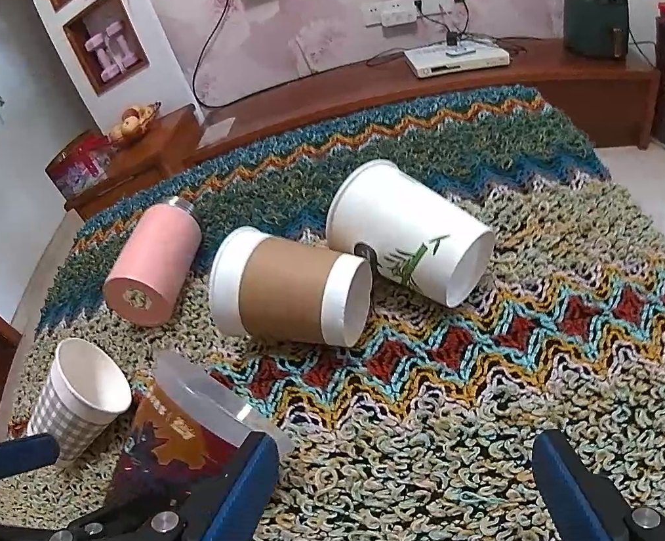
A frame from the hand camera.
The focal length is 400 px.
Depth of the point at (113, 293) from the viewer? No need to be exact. Roughly 30 centimeters.
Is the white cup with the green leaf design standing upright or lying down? Lying on its side
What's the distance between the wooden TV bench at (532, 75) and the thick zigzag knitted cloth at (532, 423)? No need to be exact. Roughly 127 centimeters.
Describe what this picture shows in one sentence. Several cups and a pink bottle lie on a colourful zigzag-patterned cloth, with a wooden bench and a pale patterned wall behind them.
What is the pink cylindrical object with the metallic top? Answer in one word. Bottle
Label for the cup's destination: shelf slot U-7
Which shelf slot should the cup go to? The cup should go to shelf slot U-7.
